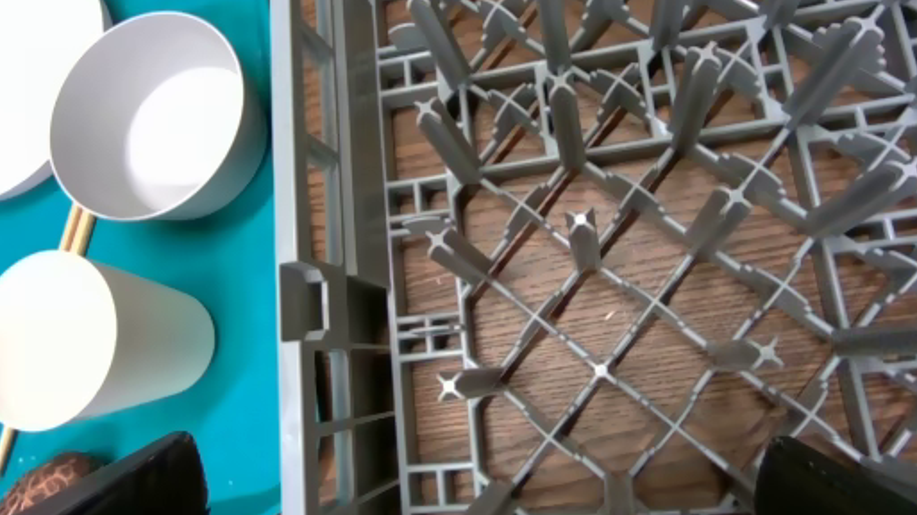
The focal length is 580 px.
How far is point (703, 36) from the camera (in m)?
0.287
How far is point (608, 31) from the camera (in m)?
0.305
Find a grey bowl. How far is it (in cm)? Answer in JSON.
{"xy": [152, 113], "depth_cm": 35.3}
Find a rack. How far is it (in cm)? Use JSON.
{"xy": [626, 256], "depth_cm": 28.1}
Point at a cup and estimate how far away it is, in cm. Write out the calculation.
Position in the image: (72, 346)
Endpoints: (66, 252), (108, 413)
Apparent size = √((108 - 66)² + (413 - 252)²) = 166 px
True size ≈ 7.4 cm
Distance from the camera = focal length · true size / apparent size = 580 · 7.4 / 166 = 25.9 cm
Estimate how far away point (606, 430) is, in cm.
26.8
